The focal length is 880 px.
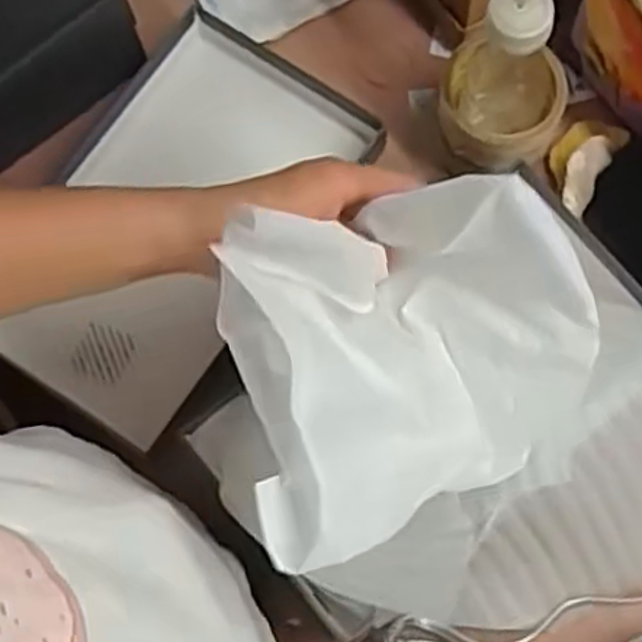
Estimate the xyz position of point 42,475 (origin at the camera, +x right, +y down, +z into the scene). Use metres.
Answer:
(-0.117, 0.067, 0.382)

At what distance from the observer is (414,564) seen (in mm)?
519

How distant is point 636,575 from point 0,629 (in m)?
0.446

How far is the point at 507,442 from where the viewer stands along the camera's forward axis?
1.584ft

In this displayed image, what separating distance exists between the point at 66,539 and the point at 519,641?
1.144ft

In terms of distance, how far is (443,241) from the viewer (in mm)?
443

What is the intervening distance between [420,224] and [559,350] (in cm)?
10.0

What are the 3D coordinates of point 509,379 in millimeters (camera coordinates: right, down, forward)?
(104, 33, 474)

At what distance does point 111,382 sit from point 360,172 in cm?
28.1

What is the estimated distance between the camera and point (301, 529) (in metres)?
0.396

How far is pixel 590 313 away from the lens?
1.455 ft

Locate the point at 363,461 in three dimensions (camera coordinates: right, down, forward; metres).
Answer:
(0.022, 0.068, 0.419)

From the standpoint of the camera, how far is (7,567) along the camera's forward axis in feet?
1.024

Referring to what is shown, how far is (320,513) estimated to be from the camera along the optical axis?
0.397 m

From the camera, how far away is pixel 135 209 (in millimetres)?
447

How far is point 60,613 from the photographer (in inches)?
12.72
